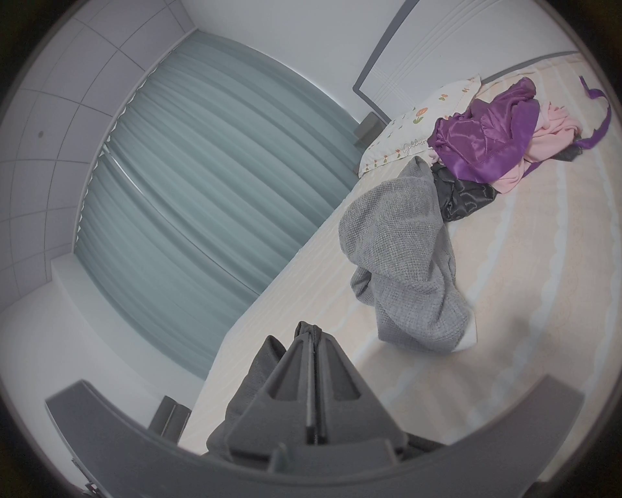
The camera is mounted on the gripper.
The point at column 160, row 306 has a depth from the camera of 52.6 inches.
The point at column 332, row 187 has a depth from the camera of 50.3 inches.
The point at column 256, row 285 has a depth from the camera of 54.7 inches.
